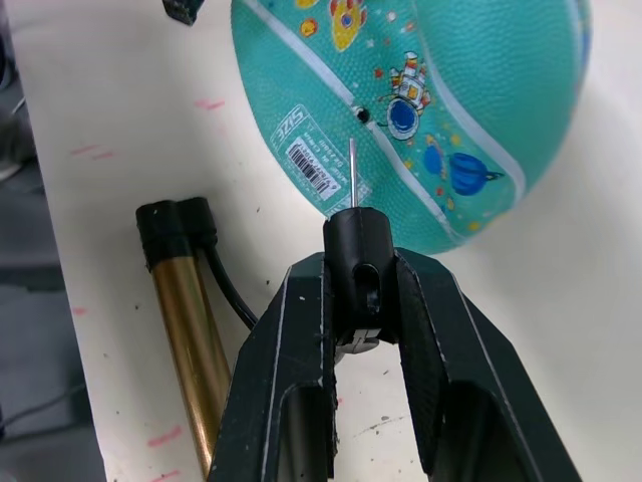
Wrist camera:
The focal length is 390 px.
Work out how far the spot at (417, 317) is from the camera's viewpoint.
roughly 2.9 inches
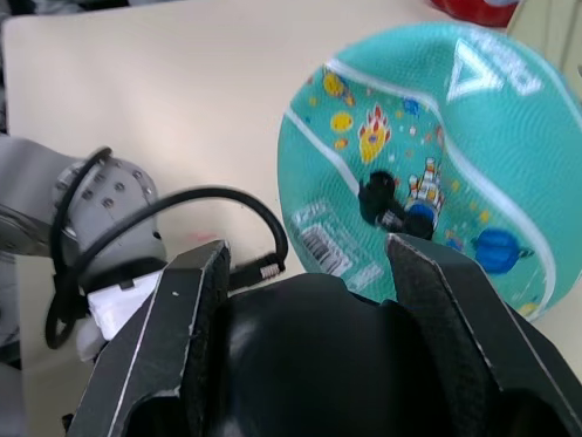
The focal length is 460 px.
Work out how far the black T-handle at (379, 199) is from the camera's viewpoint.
roughly 9.2 inches
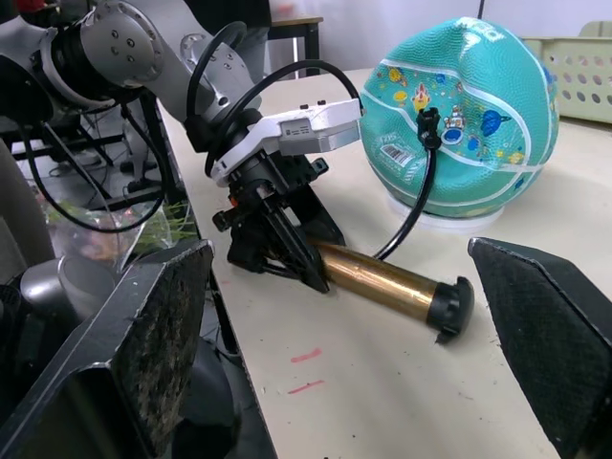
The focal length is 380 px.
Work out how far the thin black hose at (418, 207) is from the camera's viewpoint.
roughly 11.4 inches
